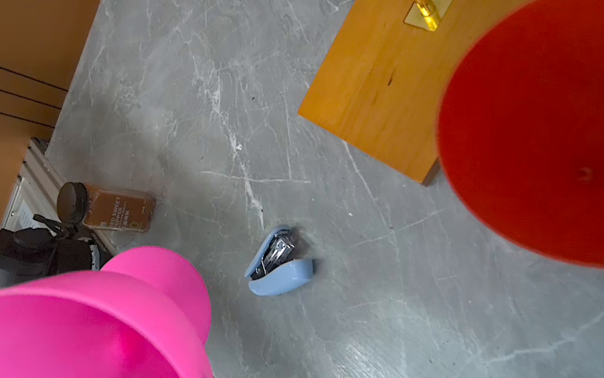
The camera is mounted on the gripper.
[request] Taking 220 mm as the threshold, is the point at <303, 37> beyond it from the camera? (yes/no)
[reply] Yes.
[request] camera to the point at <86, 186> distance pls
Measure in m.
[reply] Roughly 0.392 m from the viewpoint.
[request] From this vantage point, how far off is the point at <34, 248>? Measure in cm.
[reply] 39.9 cm from the camera.
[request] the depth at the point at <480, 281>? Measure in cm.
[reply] 30.1 cm, roughly.
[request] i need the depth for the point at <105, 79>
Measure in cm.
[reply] I'd estimate 55.6 cm.
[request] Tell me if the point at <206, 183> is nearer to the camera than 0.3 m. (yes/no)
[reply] No.
